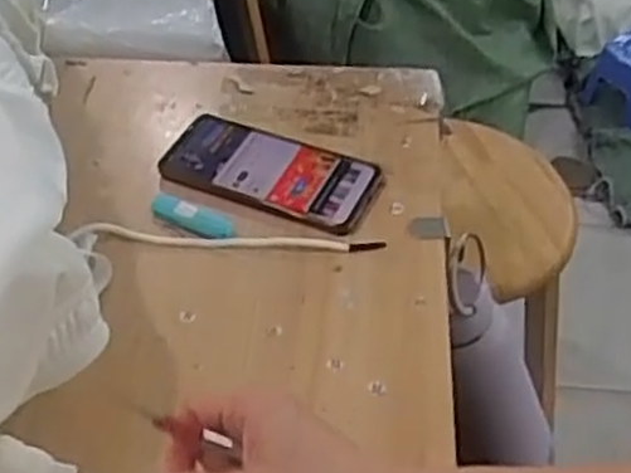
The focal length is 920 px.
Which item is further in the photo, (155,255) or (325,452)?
(155,255)

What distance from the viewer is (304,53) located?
1644 mm

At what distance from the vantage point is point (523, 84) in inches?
70.81

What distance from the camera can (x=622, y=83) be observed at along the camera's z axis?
1944mm

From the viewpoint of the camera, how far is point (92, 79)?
32.09 inches

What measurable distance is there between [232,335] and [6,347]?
0.165 metres

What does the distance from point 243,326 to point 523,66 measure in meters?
1.394

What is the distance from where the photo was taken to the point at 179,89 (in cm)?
80.2

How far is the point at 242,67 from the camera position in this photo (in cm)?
81.8

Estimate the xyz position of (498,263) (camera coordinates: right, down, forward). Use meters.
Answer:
(0.183, 0.026, 0.944)

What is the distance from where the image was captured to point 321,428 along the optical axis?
44.1 cm

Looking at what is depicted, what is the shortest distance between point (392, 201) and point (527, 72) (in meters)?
1.280

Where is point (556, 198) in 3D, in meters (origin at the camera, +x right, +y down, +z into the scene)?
(0.261, -0.043, 1.018)

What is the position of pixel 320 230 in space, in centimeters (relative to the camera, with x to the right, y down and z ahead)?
(0.3, -0.5, 67.6)

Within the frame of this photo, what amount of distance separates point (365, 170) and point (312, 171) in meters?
0.041

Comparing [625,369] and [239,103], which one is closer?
[239,103]

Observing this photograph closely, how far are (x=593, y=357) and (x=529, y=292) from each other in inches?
26.04

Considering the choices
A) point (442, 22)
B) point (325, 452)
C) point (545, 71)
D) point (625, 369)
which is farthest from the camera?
point (545, 71)

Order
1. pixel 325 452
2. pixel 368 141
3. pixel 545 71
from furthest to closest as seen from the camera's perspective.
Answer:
pixel 545 71 > pixel 368 141 > pixel 325 452

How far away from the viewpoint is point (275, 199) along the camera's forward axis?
69.4 cm

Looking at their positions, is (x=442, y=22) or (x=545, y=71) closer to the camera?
(x=442, y=22)

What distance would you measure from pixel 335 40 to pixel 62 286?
4.028ft

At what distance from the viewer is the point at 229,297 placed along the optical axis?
644mm
